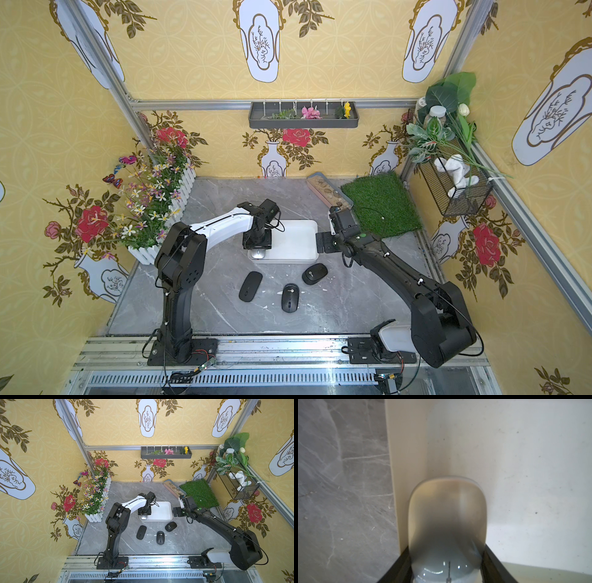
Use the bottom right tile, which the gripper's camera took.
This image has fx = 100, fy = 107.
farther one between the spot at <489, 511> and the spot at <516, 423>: The spot at <489, 511>.
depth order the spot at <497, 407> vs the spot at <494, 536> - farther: The spot at <494, 536>.
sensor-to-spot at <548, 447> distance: 7.9 cm.
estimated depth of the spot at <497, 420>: 7.8 cm.
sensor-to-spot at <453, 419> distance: 8.1 cm.
